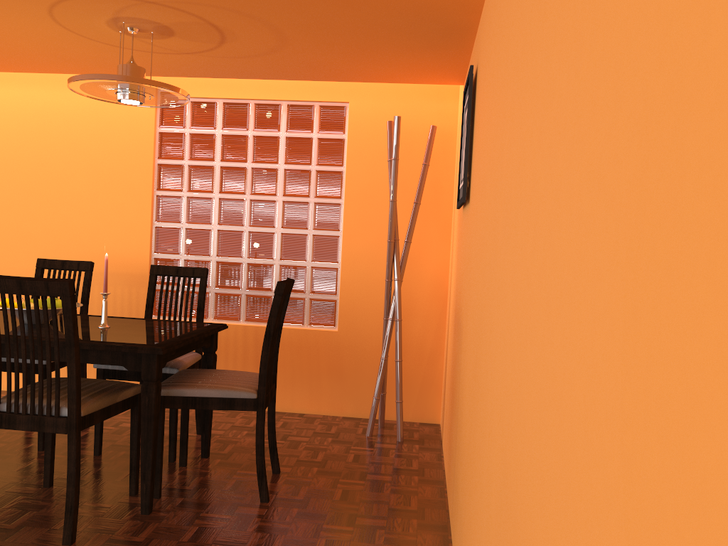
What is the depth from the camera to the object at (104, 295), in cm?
244.2
